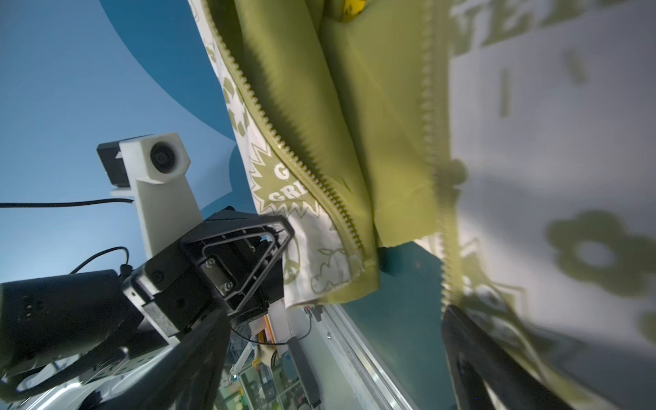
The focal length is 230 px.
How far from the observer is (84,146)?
0.497 metres

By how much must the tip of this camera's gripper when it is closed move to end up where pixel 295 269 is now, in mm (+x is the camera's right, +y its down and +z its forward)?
(-20, -4, 47)

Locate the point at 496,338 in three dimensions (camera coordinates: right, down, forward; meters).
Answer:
(0.058, 0.049, 0.080)

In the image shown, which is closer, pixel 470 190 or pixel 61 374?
pixel 470 190

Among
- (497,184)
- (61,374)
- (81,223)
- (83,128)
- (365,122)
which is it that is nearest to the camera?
(497,184)

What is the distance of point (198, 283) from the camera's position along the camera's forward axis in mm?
159

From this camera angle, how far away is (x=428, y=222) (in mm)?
104

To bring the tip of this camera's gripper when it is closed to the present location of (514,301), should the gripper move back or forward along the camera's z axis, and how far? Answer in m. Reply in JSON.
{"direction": "back", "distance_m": 0.025}

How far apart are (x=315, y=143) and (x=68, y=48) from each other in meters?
0.655

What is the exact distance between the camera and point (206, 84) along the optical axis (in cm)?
57.4

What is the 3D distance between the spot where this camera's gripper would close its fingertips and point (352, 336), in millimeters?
211

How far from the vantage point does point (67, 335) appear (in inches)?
6.19

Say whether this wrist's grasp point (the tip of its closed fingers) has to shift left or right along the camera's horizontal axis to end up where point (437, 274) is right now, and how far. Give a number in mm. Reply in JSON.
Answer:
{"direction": "right", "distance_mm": 58}

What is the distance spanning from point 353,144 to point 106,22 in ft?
2.139

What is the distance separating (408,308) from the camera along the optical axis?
0.509 ft

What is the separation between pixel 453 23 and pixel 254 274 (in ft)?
0.534

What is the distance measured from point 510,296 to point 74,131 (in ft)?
2.427

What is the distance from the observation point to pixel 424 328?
0.145m

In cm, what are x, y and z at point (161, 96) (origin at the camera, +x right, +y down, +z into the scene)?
(-39.7, -20.2, 54.0)

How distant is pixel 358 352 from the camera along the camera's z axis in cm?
26.7

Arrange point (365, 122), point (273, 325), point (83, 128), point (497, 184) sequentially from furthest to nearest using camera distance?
point (273, 325) > point (83, 128) > point (365, 122) > point (497, 184)

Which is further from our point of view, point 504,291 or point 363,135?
point 363,135

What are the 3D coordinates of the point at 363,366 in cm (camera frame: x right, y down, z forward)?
(3.9, 19.3, 26.6)

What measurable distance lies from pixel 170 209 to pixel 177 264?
0.038 metres

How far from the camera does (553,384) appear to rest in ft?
0.215

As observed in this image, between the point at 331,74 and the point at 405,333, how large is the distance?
174 mm

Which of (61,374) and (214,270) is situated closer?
(214,270)
